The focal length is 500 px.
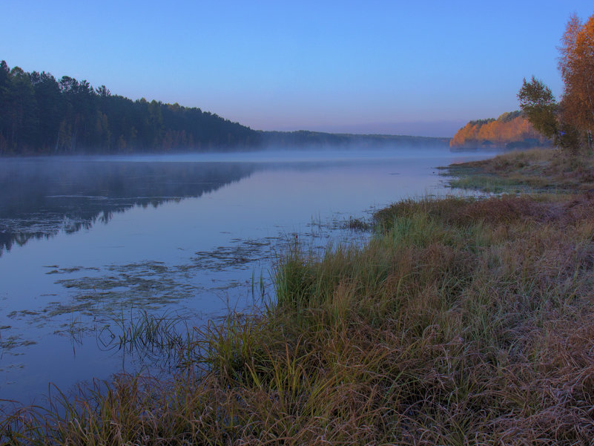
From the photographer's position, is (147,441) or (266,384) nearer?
(147,441)

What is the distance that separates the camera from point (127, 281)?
7.38 meters

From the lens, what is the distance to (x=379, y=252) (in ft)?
23.1

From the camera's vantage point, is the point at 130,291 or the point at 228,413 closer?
the point at 228,413

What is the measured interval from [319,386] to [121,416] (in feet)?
4.10

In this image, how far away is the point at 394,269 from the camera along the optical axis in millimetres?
6436

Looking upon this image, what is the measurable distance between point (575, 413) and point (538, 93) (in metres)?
42.8

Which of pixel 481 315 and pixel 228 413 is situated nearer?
pixel 228 413

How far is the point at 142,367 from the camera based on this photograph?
14.7 feet

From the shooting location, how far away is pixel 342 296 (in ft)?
16.2

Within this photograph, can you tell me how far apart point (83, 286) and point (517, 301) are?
5.69 meters

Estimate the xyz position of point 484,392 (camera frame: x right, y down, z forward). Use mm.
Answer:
(1261, 1135, 3387)

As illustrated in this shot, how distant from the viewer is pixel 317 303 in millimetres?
5424

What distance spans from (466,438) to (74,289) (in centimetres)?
586

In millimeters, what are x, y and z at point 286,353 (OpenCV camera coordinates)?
(-83, 1037, 4001)

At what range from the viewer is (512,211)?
10.7 m

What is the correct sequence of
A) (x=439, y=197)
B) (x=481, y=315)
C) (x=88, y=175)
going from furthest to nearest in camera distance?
(x=88, y=175) > (x=439, y=197) > (x=481, y=315)

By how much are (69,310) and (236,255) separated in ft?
11.5

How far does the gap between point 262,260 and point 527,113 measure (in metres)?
38.6

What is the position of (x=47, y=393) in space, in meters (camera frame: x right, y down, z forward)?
(-2.02, 1.38, 4.07)

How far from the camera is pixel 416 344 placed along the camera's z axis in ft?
13.6

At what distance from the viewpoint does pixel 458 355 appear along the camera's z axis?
12.8ft

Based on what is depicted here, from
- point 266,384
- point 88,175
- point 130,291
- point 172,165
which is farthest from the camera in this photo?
point 172,165
